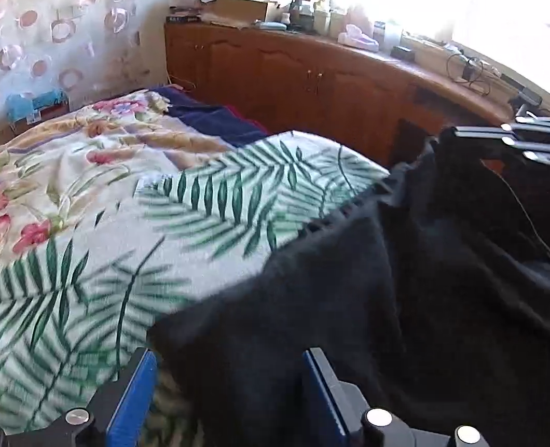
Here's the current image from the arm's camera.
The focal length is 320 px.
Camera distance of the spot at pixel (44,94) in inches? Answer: 47.6
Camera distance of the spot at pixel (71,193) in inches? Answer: 24.1
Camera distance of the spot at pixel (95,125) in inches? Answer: 33.8
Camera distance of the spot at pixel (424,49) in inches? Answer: 44.7
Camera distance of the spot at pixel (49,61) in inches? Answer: 46.2
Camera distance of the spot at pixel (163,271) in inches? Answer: 6.5
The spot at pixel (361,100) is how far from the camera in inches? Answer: 44.4
